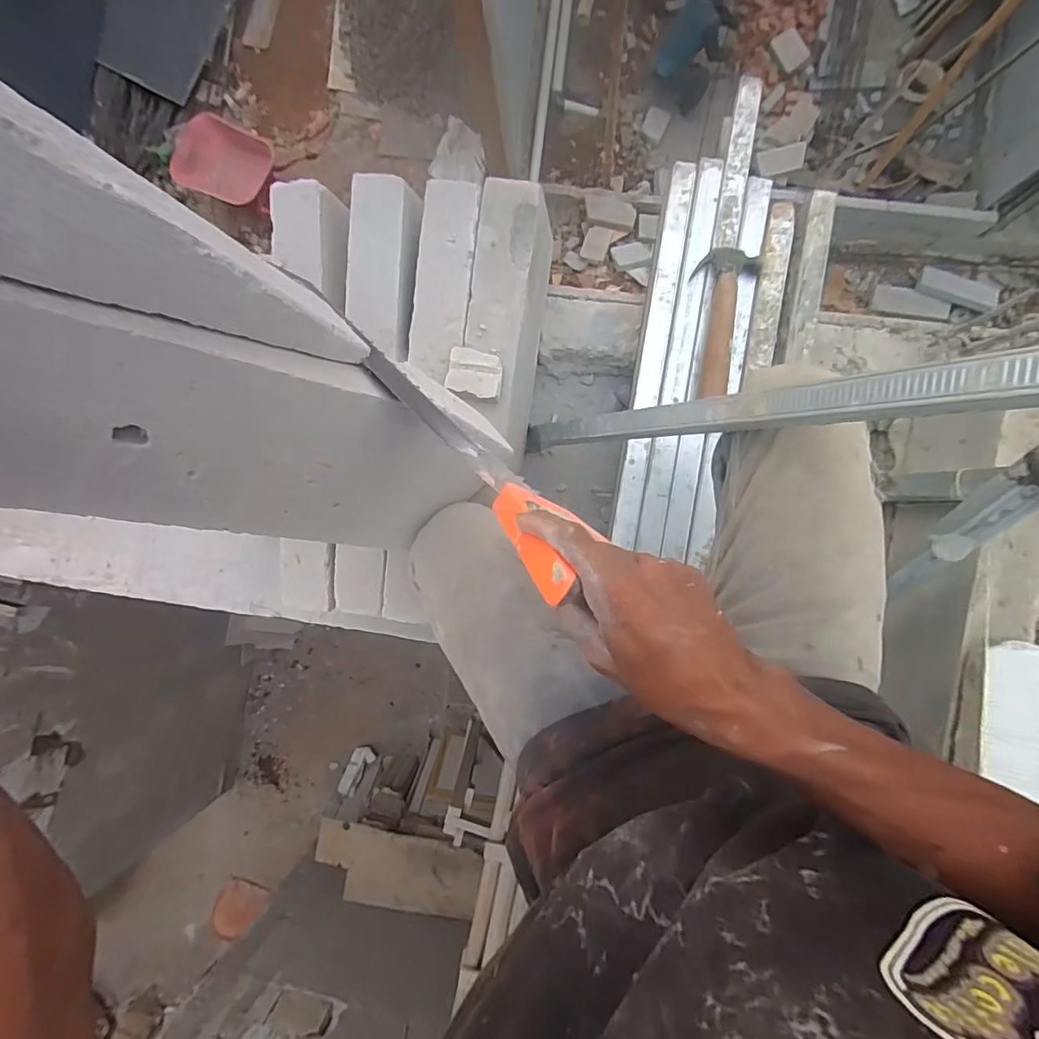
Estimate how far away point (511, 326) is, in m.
0.735
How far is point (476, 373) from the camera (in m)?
0.692
